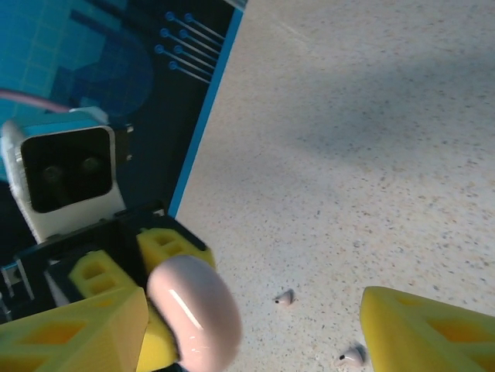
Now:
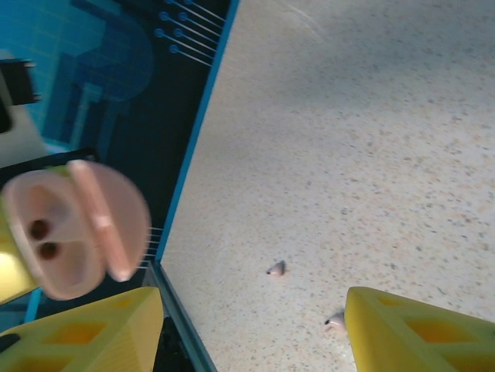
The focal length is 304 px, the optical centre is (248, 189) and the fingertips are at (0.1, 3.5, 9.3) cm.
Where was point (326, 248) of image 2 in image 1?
[338, 280]
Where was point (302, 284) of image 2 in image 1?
[313, 314]
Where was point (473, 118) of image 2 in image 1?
[489, 164]
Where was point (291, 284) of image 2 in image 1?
[300, 313]
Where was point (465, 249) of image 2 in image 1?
[484, 292]
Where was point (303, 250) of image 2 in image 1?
[313, 280]
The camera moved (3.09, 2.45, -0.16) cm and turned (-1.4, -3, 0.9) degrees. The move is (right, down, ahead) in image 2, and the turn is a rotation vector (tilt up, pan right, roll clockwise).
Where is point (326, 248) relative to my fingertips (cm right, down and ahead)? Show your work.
Same point in image 1: (338, 280)
Lens distortion: small
With the camera's turn undone = (338, 280) rotated by (1.4, 3, -0.9) degrees = (356, 272)
Disparity in x = 356 - 326 = 30 px
Pixels from centre = 356 - 248 = 108 px
Depth = (focal length × move right - pixels from centre × move ahead) / disparity = (304 × 3.09 - 108 × (-0.16)) / 30 = (939.36 - (-17.28)) / 30 = 956.64 / 30 = 31.9 cm
Right of the camera = (x - centre x) × depth / focal length = (326 - 248) × 31.9 / 304 = 8.2 cm
Down from the camera = (y - centre y) × depth / focal length = (248 - 189) × 31.9 / 304 = 6.2 cm
From the fingertips = (right, down, depth) - fingertips = (8.2, 6.2, 31.9) - (0.1, 3.5, 9.3) = (8.1, 2.7, 22.6) cm
Would the fingertips close on that exact spot? no
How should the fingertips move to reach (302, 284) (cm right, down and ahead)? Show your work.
Same point in image 1: (313, 314)
Lens distortion: small
With the camera's turn undone = (313, 314) rotated by (1.4, 3, -0.9) degrees = (331, 306)
Disparity in x = 331 - 302 = 29 px
Pixels from centre = 331 - 248 = 83 px
Depth = (focal length × move right - pixels from centre × move ahead) / disparity = (304 × 3.09 - 83 × (-0.16)) / 29 = (939.36 - (-13.28)) / 29 = 952.64 / 29 = 32.8 cm
Right of the camera = (x - centre x) × depth / focal length = (302 - 248) × 32.8 / 304 = 5.8 cm
Down from the camera = (y - centre y) × depth / focal length = (284 - 189) × 32.8 / 304 = 10.2 cm
From the fingertips = (right, down, depth) - fingertips = (5.8, 10.2, 32.8) - (0.1, 3.5, 9.3) = (5.7, 6.7, 23.5) cm
Would the fingertips close on that exact spot? no
